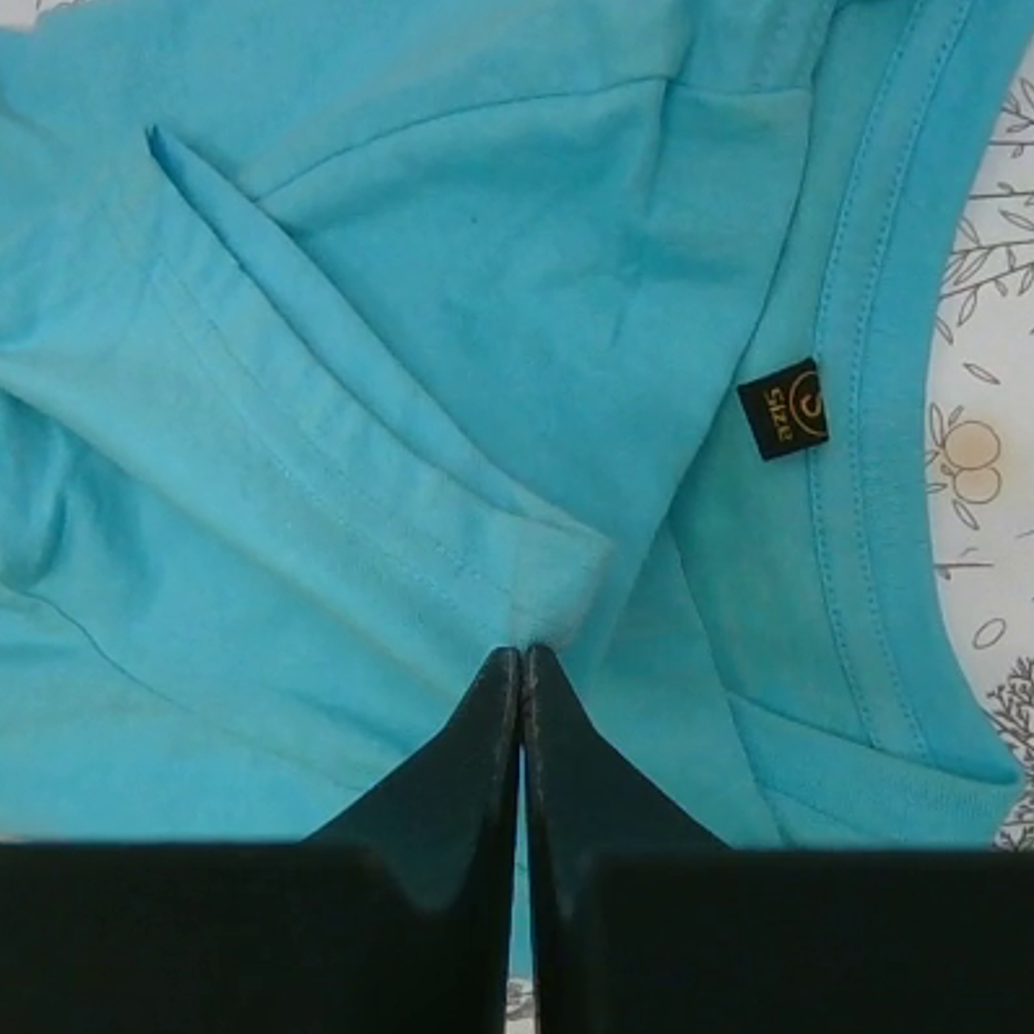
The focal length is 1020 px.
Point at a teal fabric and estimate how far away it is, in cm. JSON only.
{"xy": [237, 346], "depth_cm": 22.0}
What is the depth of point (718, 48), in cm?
18.9
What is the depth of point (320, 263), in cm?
22.6
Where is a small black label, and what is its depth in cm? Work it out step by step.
Location: (780, 401)
Edges: (775, 374), (801, 448)
Size in pixels = √((801 - 775)² + (448 - 374)²) = 78 px
True size ≈ 1.5 cm
Depth = focal length × true size / size in pixels = 1020 × 1.5 / 78 = 19.6 cm
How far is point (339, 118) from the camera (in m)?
0.212
